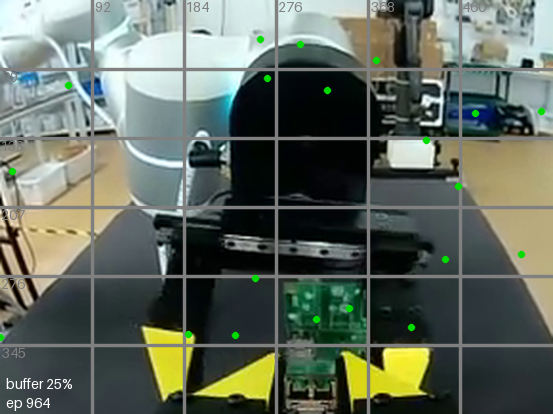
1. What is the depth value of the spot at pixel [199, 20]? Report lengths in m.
4.17 m
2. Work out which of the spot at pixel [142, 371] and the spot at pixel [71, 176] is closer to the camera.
the spot at pixel [142, 371]
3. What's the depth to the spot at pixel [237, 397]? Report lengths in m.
0.09 m
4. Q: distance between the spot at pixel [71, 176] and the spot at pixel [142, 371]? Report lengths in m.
3.40 m
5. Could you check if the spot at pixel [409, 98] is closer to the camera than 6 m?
yes
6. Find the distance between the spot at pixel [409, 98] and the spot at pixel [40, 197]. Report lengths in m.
2.90 m
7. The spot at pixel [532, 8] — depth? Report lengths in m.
3.41 m
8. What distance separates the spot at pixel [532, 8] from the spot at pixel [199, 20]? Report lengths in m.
3.76 m
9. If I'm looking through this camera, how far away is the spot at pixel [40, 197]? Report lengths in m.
2.92 m
